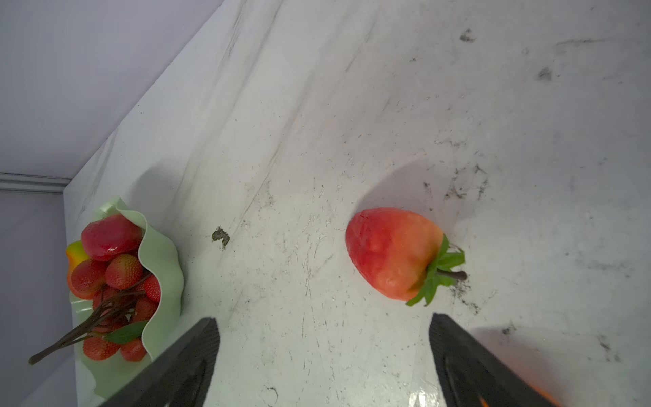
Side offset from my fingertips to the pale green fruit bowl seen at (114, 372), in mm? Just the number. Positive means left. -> +262
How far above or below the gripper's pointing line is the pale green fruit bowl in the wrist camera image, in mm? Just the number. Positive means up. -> -231
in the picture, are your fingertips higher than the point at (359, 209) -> no
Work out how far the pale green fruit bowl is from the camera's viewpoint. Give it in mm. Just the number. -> 291
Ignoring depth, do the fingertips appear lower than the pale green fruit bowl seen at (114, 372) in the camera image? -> no
